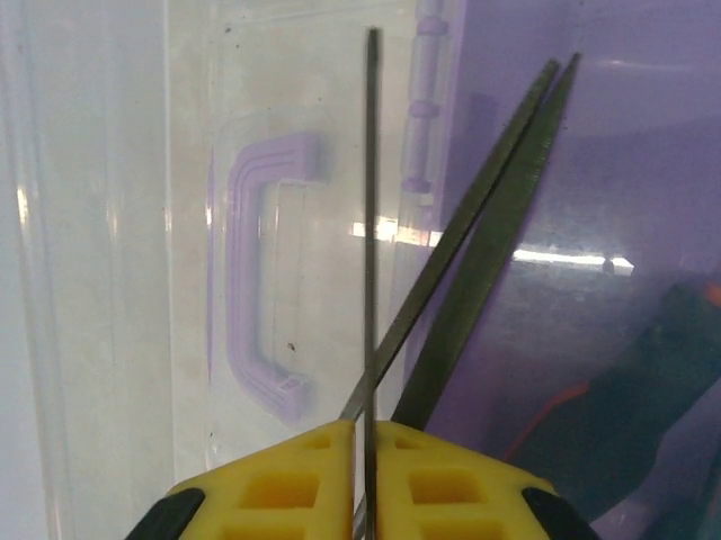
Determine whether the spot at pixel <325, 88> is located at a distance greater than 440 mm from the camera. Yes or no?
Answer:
no
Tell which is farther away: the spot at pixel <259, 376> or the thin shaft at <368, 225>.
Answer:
spot at pixel <259, 376>
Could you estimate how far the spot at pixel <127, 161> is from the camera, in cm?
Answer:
27.1
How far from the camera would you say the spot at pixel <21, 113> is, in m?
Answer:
0.341
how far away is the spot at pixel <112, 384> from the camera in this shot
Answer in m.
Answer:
0.325
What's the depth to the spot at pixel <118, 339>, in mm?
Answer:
310
